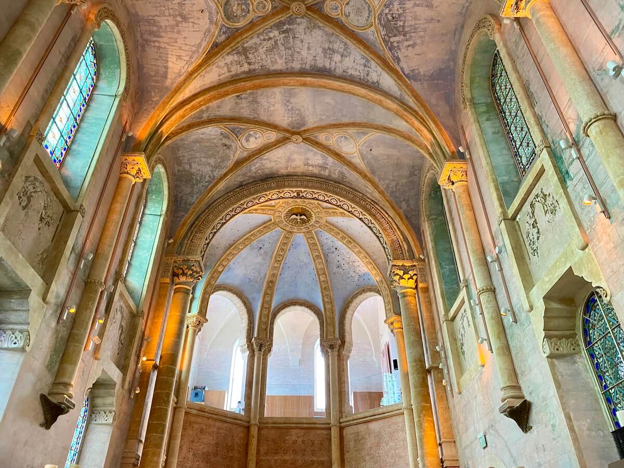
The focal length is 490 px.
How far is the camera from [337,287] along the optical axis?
2103 centimetres

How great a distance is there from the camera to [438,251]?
1346 centimetres

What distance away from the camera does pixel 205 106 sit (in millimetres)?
12883

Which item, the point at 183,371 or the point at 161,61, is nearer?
the point at 161,61

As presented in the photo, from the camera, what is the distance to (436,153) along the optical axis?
11.8m

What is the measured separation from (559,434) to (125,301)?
9052 millimetres

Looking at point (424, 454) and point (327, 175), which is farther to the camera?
point (327, 175)

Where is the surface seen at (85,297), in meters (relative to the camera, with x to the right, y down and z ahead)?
(-4.05, 1.13, 8.77)

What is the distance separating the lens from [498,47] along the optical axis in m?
8.80

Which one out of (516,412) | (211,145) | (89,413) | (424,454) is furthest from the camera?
(211,145)

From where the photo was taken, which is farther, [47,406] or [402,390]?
[402,390]

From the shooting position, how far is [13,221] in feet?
22.7

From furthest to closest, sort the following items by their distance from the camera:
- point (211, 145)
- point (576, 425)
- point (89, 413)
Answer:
1. point (211, 145)
2. point (89, 413)
3. point (576, 425)

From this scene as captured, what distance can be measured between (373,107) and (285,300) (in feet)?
34.7

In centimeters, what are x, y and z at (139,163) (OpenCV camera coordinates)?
(-373, -152, 1062)

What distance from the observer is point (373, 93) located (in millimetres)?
12664

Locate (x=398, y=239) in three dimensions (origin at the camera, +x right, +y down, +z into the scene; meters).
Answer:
(2.72, 0.19, 15.56)

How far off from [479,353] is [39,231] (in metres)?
7.92

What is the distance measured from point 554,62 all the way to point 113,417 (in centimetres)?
1039

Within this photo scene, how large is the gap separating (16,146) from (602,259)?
7788 mm

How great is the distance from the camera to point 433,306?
13945 millimetres

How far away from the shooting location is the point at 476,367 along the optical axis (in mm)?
9742

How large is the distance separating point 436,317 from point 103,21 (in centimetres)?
1064
